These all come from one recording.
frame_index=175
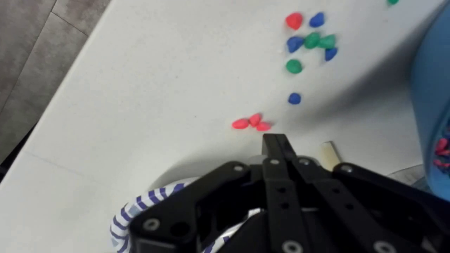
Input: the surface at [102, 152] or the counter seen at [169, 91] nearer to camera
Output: the counter seen at [169, 91]
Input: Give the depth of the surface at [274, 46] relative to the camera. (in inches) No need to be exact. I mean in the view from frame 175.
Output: 6 inches
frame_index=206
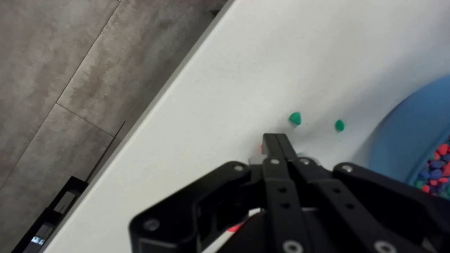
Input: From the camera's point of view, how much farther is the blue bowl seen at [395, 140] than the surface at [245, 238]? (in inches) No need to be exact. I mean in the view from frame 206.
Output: 3 inches
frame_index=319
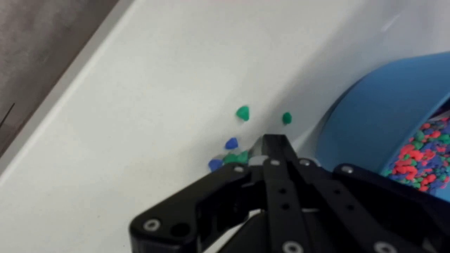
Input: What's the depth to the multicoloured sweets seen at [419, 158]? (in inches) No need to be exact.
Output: 8 inches
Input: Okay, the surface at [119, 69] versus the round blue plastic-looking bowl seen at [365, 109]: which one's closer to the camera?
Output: the surface at [119, 69]
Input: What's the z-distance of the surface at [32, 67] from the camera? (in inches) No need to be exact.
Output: 32 inches
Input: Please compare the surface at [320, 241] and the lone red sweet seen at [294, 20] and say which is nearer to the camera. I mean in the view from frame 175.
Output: the surface at [320, 241]
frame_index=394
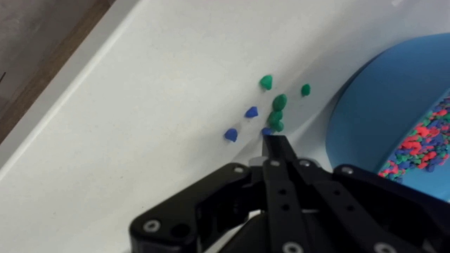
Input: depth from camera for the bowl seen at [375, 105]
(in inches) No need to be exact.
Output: 6 inches
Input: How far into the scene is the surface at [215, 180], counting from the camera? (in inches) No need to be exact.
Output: 4 inches
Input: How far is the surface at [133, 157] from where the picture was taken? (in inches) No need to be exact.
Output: 6 inches
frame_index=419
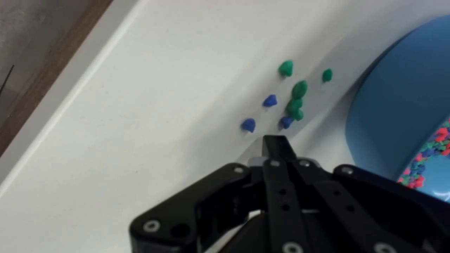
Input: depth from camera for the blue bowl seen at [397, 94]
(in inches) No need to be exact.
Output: 5 inches
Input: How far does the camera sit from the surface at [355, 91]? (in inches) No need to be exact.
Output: 7 inches
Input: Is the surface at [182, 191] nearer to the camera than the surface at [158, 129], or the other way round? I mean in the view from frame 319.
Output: the surface at [182, 191]
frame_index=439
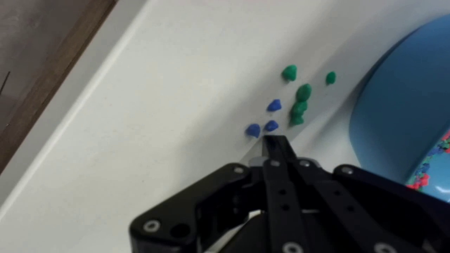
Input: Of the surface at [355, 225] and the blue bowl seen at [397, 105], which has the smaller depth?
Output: the surface at [355, 225]
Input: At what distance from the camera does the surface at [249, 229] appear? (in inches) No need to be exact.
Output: 3 inches
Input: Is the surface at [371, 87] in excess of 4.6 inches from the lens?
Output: yes
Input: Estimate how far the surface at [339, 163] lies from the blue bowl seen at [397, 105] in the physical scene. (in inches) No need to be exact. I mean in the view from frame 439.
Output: 4 inches
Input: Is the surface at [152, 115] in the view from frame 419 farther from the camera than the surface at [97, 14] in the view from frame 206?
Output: no
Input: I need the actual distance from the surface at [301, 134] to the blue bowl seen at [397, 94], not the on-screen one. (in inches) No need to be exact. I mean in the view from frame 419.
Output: 3 inches
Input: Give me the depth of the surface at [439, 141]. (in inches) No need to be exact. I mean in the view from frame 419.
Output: 8 inches
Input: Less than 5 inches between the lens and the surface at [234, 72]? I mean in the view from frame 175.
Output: no
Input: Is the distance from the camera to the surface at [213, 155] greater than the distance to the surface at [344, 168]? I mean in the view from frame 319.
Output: yes
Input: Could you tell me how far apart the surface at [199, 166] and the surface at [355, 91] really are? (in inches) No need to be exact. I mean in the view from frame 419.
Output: 5 inches
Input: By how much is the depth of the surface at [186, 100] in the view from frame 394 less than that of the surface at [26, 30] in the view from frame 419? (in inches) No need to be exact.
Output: 25 inches
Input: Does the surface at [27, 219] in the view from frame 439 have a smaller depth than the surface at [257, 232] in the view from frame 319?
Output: no
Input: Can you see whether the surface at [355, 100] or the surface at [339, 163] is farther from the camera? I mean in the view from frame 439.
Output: the surface at [339, 163]
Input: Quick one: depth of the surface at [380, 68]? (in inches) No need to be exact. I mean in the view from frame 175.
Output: 7 inches
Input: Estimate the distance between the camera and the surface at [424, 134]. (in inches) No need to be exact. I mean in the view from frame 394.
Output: 8 inches
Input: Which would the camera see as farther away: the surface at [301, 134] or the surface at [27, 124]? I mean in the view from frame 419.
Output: the surface at [301, 134]
